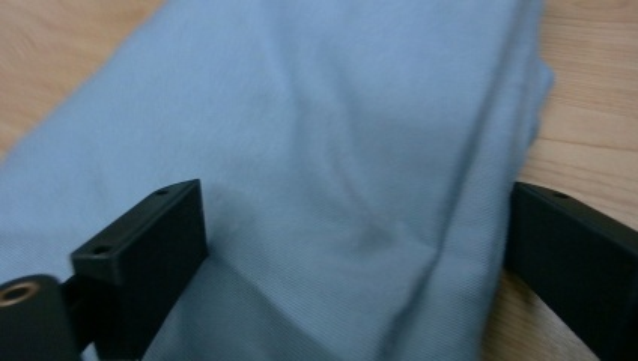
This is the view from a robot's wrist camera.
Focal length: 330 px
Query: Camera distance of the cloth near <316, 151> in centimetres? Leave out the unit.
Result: 9.7
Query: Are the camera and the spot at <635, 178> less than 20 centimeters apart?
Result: yes
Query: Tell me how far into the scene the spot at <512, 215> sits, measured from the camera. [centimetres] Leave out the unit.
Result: 8.2
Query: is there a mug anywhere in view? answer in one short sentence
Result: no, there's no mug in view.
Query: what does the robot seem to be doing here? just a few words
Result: grasping or handling some fabric
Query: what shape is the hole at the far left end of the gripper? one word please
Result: round
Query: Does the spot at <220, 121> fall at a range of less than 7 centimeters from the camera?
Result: no
